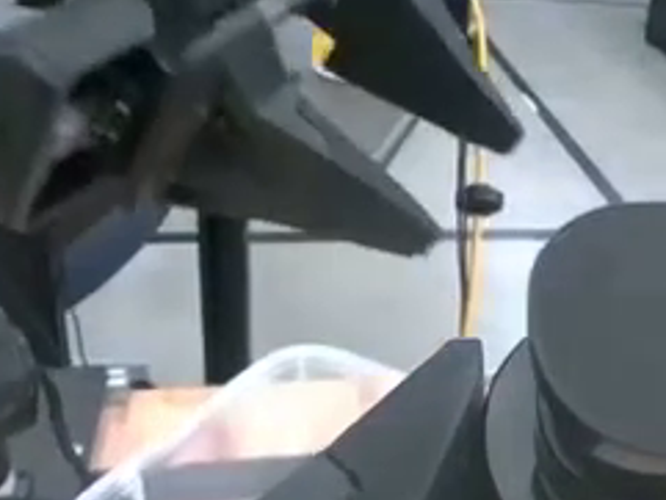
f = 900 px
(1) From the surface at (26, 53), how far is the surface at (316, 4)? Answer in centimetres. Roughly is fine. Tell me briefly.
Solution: Somewhere around 12 cm.
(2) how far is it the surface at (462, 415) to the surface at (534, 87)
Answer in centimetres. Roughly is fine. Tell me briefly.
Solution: ~424 cm
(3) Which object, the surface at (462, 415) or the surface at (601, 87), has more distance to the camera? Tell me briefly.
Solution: The surface at (601, 87) is deeper.
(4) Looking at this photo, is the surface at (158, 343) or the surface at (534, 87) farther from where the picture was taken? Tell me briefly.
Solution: That's the surface at (534, 87).
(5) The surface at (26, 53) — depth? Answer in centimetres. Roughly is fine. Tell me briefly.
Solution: Approximately 19 cm.
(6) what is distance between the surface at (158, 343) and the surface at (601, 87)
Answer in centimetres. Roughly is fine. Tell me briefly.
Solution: Estimated: 270 cm.
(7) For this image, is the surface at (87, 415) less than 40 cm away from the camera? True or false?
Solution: False.
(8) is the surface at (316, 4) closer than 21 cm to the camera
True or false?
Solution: False.
